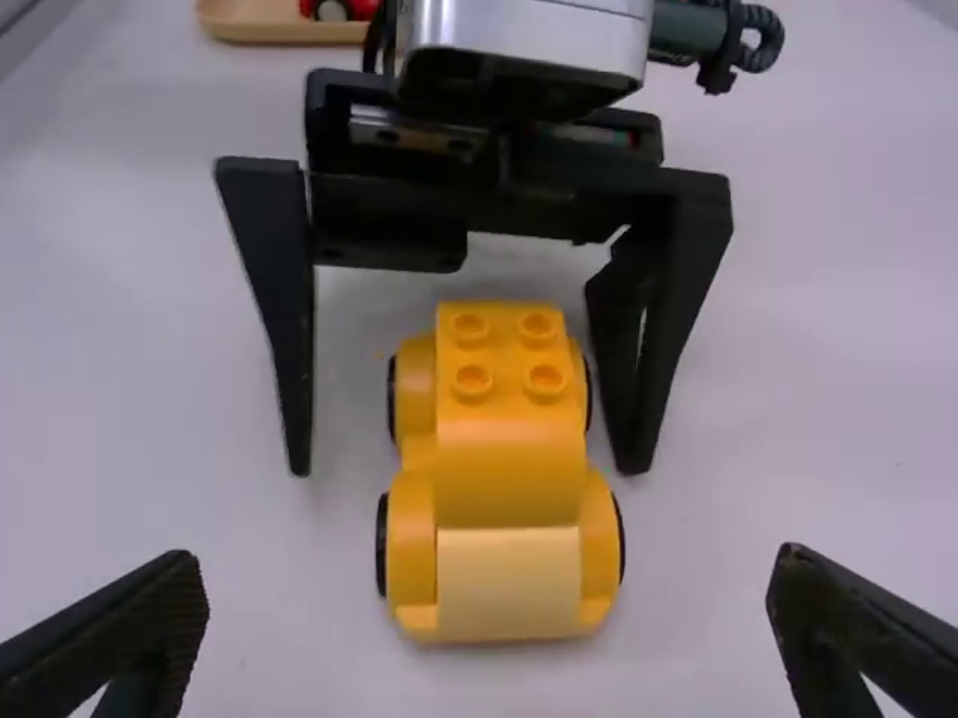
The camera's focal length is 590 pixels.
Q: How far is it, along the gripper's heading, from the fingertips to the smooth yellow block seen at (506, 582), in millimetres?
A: Around 23 millimetres
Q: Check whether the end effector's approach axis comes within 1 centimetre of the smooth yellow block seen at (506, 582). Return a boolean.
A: False
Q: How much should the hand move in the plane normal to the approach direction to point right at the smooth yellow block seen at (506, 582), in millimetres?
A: 5 millimetres right; 24 millimetres down
